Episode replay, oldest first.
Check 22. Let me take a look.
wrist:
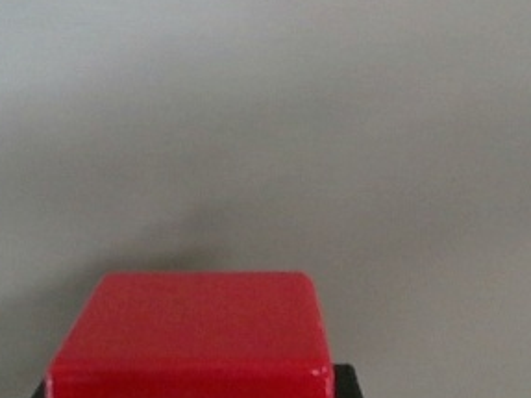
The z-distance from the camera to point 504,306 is 29.8 centimetres.
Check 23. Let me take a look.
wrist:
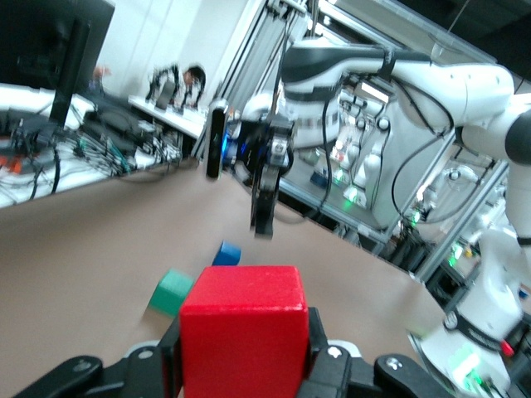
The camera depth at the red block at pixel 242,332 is 12.1 centimetres.
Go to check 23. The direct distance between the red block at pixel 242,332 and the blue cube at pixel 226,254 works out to 59.2 centimetres.
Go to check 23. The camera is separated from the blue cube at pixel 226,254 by 70.4 centimetres.
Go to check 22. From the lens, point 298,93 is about 26.2 centimetres away.
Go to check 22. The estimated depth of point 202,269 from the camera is 26.7 centimetres.
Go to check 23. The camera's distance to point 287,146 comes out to 45.4 centimetres.
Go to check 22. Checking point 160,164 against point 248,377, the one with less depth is point 248,377.
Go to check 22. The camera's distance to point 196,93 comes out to 25.4 centimetres.
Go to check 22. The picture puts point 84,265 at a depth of 25.7 centimetres.
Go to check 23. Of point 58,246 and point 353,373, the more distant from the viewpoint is point 58,246.
